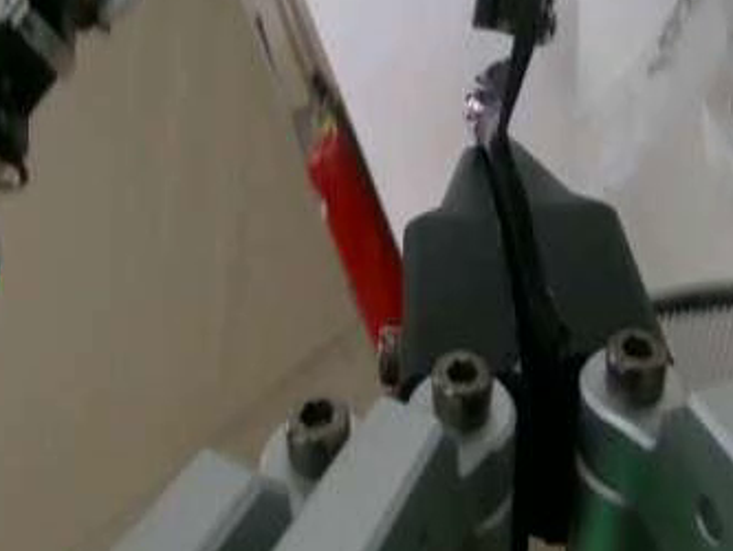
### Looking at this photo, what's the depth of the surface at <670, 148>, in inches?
23.0in

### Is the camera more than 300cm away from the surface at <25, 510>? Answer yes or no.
No

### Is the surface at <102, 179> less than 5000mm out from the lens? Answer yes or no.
Yes

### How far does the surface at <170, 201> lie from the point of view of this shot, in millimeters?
2252mm

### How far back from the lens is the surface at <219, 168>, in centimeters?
231.9cm

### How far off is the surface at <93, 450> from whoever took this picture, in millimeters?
2149mm

